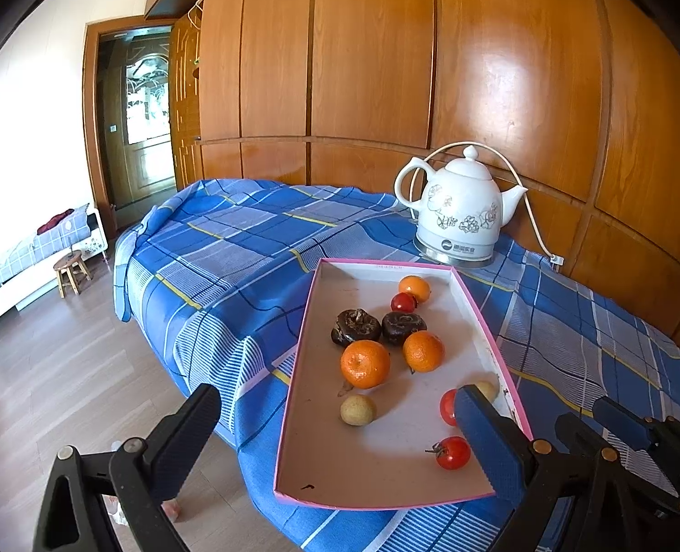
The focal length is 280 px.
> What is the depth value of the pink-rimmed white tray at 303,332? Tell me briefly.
25.2 centimetres, roughly.
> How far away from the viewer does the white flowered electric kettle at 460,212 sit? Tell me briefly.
Looks like 39.9 centimetres.
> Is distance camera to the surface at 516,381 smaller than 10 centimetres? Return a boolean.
False
